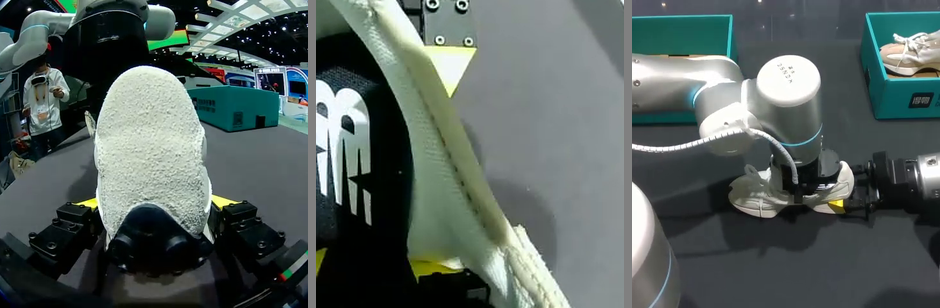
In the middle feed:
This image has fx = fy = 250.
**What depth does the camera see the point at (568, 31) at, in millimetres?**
190 millimetres, roughly.

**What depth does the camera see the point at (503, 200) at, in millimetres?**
149 millimetres, roughly.

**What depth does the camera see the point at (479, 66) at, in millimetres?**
154 millimetres, roughly.

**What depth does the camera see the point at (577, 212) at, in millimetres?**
170 millimetres, roughly.

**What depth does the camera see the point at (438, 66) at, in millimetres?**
87 millimetres, roughly.

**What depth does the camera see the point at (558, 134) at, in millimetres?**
169 millimetres, roughly.

